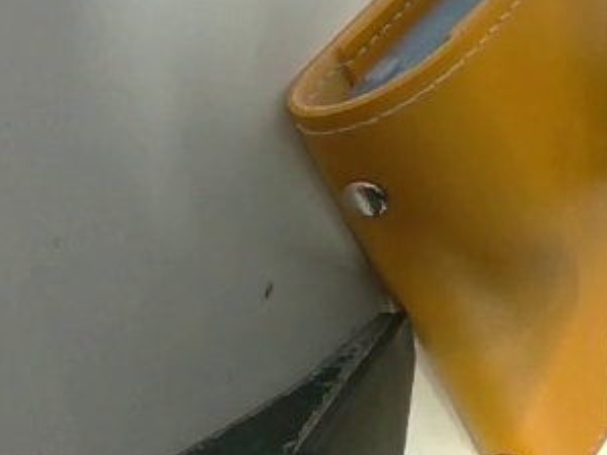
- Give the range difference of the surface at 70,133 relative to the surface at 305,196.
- About -1.0 inches
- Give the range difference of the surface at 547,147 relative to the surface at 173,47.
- About 1.0 inches
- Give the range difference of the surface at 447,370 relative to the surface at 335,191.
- About 0.8 inches
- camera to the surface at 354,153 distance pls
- About 4.9 inches
